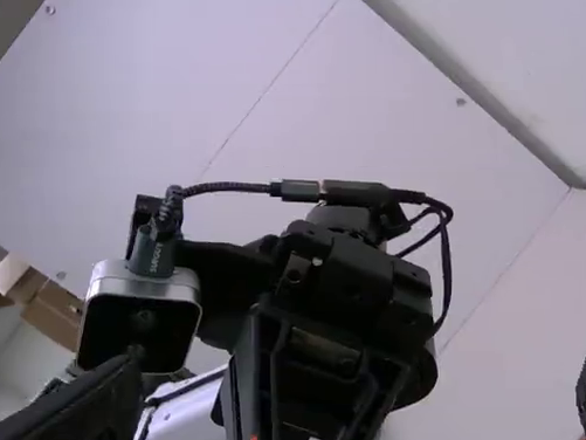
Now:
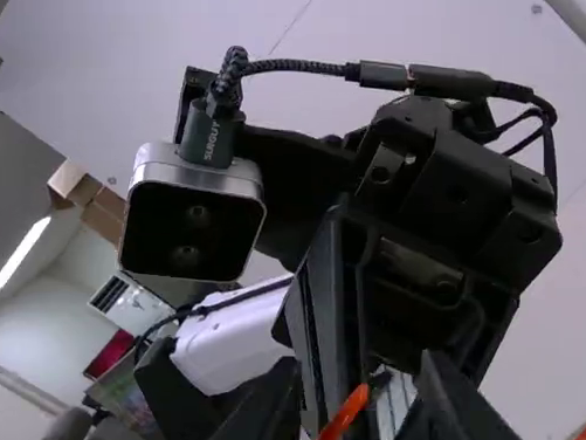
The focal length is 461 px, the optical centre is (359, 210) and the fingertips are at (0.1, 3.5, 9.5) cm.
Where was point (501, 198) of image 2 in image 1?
[385, 290]
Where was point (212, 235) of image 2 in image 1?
[156, 334]
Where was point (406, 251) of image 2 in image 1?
[314, 337]
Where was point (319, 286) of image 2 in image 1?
[243, 371]
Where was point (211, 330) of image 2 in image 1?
[162, 421]
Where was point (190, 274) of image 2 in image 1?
[137, 368]
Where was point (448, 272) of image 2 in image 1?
[349, 351]
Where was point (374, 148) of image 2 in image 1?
[288, 255]
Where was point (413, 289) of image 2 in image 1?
[321, 368]
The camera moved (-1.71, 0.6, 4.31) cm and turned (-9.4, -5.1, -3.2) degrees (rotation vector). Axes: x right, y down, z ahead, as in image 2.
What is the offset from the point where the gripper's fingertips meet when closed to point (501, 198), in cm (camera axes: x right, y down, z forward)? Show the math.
Match in image 1: (385, 290)
Lens distortion: small
Without the rotation = (385, 290) rotated by (9.4, 5.1, 3.2) degrees = (423, 216)
Shift in x = 423 - 501 = -78 px
Pixels from centre = 423 - 359 = 64 px
Depth = (focal length × move right - pixels from centre × move ahead) / shift = (461 × (-1.71) - 64 × 4.31) / (-78) = (-788.31 - 275.84) / (-78) = -1064.15 / (-78) = 13.6 cm
Right of the camera = (x - centre x) × depth / focal length = (501 - 359) × 13.6 / 461 = 4.2 cm
Down from the camera = (y - centre y) × depth / focal length = (198 - 210) × 13.6 / 461 = -0.4 cm
From the fingertips = (right, down, depth) - fingertips = (4.2, -0.4, 13.6) - (0.1, 3.5, 9.5) = (4.1, -3.9, 4.1) cm
Would closing now pinch that exact spot? no
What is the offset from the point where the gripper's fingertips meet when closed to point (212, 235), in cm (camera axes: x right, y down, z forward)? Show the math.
Match in image 1: (156, 334)
Lens distortion: small
Without the rotation = (156, 334) rotated by (9.4, 5.1, 3.2) degrees = (204, 243)
Shift in x = 204 - 212 = -8 px, too small to triangulate
Depth ≈ 15.3 cm
Right of the camera = (x - centre x) × depth / focal length = (212 - 359) × 15.3 / 461 = -4.9 cm
Down from the camera = (y - centre y) × depth / focal length = (235 - 210) × 15.3 / 461 = 0.8 cm
From the fingertips = (right, down, depth) - fingertips = (-4.9, 0.8, 15.3) - (0.1, 3.5, 9.5) = (-5.0, -2.7, 5.8) cm
Would closing now pinch that exact spot? no
